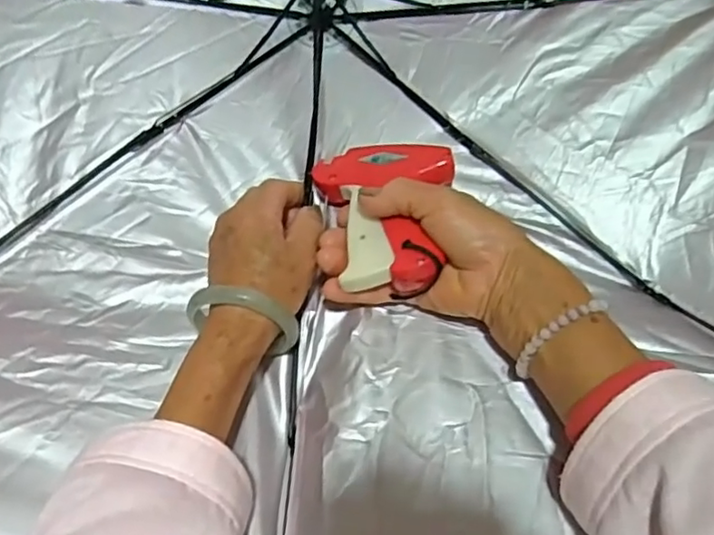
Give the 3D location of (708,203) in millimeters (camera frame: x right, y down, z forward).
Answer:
(231, -42, 401)

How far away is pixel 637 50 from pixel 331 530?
39.0 cm

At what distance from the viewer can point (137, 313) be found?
41.2 centimetres

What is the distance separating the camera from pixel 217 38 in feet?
1.624

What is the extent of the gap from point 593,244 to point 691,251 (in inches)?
2.36

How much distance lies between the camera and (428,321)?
0.402 metres

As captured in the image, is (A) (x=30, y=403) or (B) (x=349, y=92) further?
(B) (x=349, y=92)

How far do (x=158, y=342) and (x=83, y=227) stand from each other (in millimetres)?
107

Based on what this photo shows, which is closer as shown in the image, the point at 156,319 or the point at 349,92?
the point at 156,319

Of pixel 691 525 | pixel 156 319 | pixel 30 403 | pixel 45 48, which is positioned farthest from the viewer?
pixel 45 48

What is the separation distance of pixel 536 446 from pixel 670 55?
296 millimetres

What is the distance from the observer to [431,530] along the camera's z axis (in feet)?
1.074

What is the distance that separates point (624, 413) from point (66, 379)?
32.0 cm

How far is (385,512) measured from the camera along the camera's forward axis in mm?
335

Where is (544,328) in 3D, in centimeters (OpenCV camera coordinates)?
(10.3, 3.4, 33.5)

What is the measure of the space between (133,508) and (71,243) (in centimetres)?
22.5

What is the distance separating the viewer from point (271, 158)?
0.466 metres

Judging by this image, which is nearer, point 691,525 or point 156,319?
point 691,525

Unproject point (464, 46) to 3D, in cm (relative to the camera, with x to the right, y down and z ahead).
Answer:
(8.5, -17.3, 47.7)

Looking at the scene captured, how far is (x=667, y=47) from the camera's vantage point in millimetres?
439

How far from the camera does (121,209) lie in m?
0.440

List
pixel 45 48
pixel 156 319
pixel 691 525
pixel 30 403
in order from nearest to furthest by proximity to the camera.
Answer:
pixel 691 525, pixel 30 403, pixel 156 319, pixel 45 48

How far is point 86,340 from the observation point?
396 millimetres
